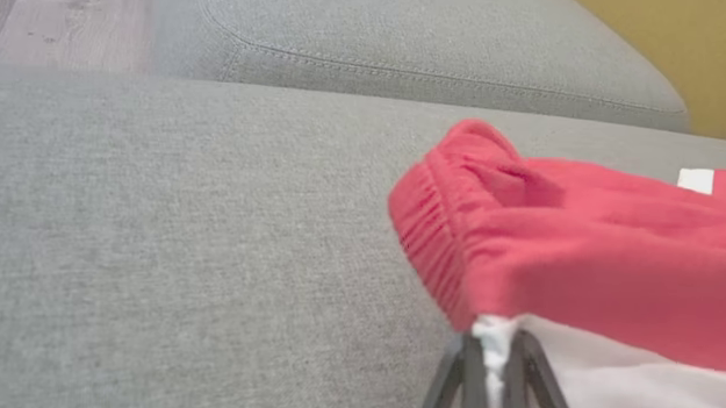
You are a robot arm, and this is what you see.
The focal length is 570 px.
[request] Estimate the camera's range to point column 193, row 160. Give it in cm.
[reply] Somewhere near 23.8 cm.
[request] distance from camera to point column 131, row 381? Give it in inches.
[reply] Looks like 5.8 in.
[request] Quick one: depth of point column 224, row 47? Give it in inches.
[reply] The depth is 19.7 in.
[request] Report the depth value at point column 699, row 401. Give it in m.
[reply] Around 0.106 m.
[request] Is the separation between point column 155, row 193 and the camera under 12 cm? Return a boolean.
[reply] false
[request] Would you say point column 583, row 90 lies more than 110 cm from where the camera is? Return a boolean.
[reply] false
